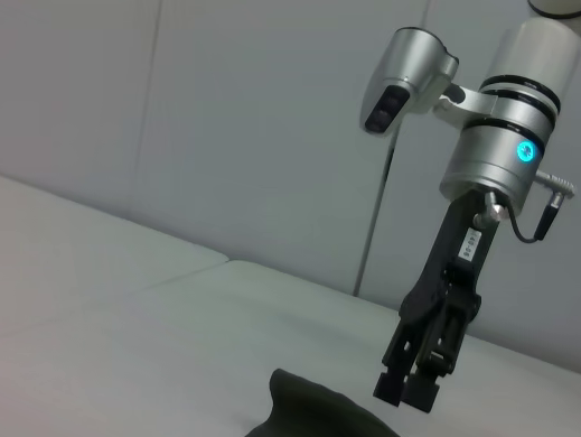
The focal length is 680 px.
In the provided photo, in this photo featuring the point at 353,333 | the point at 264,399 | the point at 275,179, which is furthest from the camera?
the point at 275,179

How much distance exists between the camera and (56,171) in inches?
40.14

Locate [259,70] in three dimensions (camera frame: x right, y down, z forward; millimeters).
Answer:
(-40, -188, 866)

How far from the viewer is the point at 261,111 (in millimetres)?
875

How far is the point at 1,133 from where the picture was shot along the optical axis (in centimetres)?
104.5

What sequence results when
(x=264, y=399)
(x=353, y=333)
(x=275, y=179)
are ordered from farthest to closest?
(x=275, y=179), (x=353, y=333), (x=264, y=399)

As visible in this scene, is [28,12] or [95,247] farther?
[28,12]

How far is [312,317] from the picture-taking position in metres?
0.763

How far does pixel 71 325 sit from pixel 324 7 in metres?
0.473

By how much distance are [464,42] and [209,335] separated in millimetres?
423

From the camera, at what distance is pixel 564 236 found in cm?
77.3

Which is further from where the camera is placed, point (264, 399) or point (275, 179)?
point (275, 179)

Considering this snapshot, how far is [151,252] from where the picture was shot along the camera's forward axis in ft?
2.825

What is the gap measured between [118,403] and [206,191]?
1.539 feet

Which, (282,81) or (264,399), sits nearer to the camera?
(264,399)

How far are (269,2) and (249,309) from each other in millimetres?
380

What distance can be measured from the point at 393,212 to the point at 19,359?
18.47 inches

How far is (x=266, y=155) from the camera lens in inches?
34.74

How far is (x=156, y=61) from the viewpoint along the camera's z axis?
92.3cm

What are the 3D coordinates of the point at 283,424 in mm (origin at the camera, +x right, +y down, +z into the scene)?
(-5, 142, 469)

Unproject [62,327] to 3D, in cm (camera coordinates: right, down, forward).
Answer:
(-20.1, 9.6, 59.3)

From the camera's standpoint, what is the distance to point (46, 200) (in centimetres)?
99.5

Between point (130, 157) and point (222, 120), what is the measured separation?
0.159m
